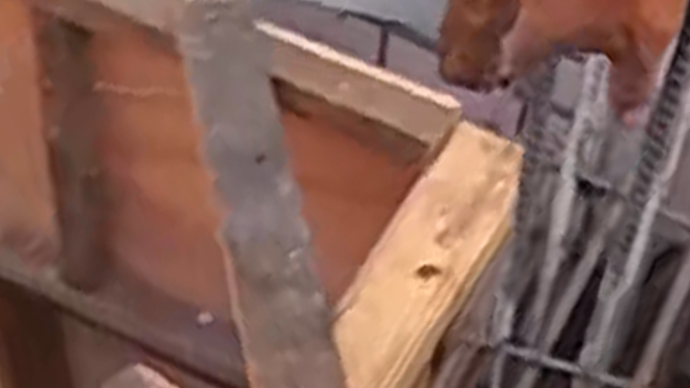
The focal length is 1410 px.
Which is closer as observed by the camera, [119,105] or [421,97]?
[421,97]

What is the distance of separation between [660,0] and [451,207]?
15.09 inches

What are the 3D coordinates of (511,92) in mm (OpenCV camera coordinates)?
(132, -81, 1127)

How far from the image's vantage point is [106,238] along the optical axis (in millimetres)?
1317

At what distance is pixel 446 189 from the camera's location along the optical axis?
99.4cm

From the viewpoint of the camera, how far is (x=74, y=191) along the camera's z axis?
128.2 cm

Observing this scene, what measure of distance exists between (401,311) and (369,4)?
329mm

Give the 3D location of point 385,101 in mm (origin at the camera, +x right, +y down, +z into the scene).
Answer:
(30, -68, 1042)

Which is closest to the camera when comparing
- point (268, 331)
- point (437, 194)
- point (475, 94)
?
point (268, 331)

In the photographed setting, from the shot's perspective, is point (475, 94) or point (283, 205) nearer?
point (283, 205)

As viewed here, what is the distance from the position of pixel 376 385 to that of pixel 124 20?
413mm

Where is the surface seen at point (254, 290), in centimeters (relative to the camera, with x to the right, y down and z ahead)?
(-5.9, 6.3, 91.5)

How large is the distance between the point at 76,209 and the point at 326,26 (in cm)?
30.4

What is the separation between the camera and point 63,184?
4.183 ft

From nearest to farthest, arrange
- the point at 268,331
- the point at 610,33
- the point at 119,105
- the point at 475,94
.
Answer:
the point at 610,33
the point at 268,331
the point at 475,94
the point at 119,105

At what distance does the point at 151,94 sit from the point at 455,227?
0.348m

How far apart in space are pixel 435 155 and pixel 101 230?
1.382 ft

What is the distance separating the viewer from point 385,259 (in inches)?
37.51

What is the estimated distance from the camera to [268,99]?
1019 mm

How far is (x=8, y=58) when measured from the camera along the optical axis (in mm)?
1175

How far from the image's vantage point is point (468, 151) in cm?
100.7

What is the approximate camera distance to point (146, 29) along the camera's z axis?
1151mm

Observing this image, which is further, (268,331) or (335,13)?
(335,13)
